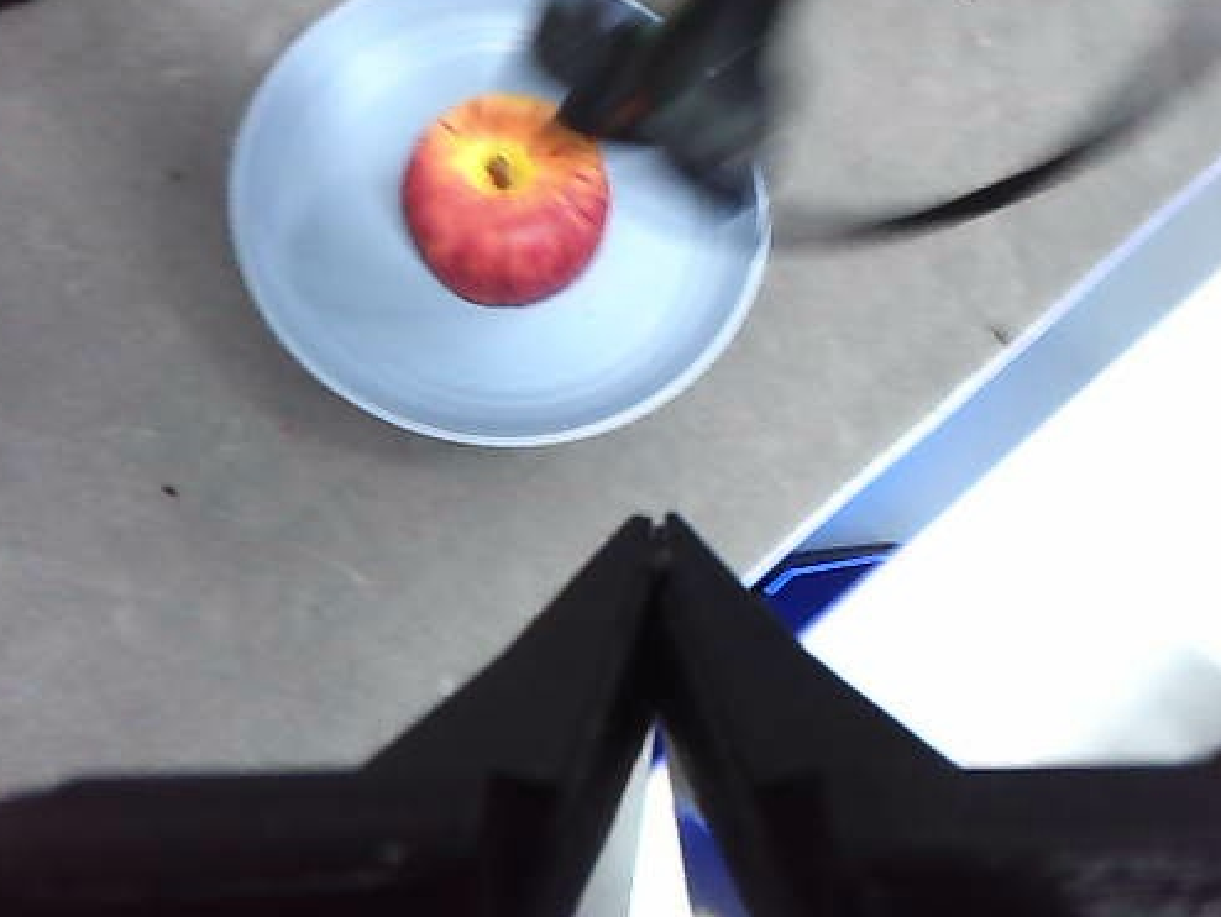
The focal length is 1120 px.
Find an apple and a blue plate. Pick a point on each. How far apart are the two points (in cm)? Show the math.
Apple: at (505, 189), depth ≈ 40.2 cm
Blue plate: at (567, 367), depth ≈ 42.3 cm
Offset across the image ≈ 6.8 cm
Depth offset = 42.3 - 40.2 = 2.1 cm
Straight-line distance = sqrt(offset across the image^2 + depth offset^2) = sqrt(6.8^2 + 2.1^2) = 7.1 cm
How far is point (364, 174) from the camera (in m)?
0.437
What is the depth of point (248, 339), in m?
0.416
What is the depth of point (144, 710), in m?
0.370
